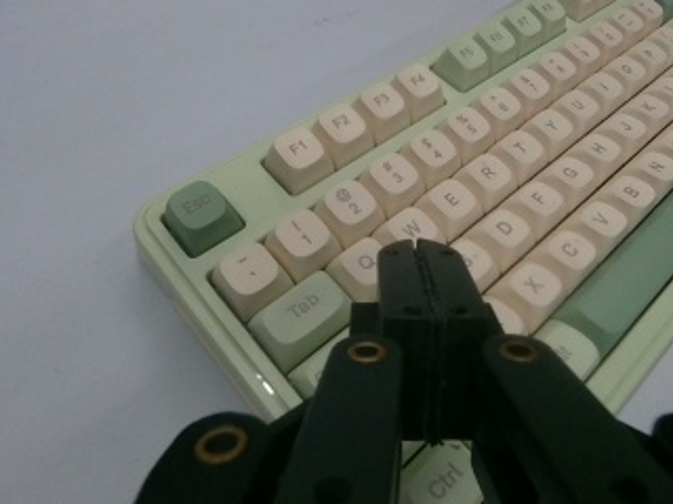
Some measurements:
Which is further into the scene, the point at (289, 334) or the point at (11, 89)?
The point at (11, 89)
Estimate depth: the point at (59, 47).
24.9 cm
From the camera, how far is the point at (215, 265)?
13.8 cm
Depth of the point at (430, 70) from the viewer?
19.0 cm
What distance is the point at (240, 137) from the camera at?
21.0 cm
